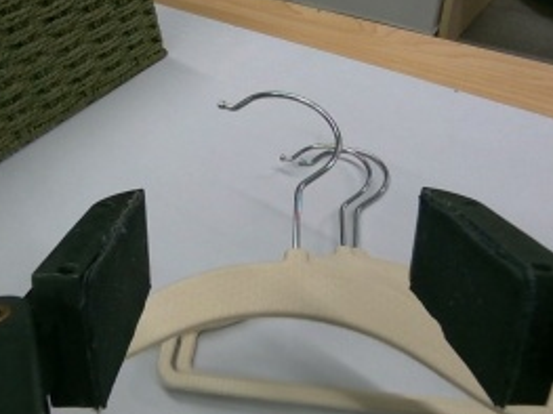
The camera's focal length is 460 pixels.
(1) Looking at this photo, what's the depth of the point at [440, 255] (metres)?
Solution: Somewhere near 0.096 m.
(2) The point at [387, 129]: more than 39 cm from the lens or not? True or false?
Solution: False.
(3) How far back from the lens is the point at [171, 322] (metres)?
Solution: About 0.147 m.
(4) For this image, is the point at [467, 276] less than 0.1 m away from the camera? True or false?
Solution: True.
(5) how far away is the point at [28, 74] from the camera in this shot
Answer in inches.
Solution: I'd estimate 11.4 in.
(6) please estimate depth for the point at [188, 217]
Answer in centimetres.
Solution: The camera is 25.6 cm from the point at [188, 217].
